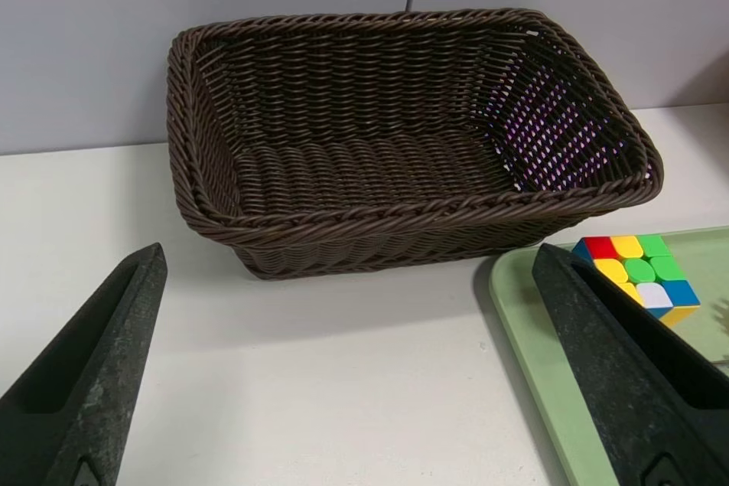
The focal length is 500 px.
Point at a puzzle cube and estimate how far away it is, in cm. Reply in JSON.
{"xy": [634, 261], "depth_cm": 31.0}
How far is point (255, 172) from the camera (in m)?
0.408
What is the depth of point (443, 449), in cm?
29.7
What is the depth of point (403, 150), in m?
0.429
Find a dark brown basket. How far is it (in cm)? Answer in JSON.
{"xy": [396, 138], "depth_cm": 43.8}
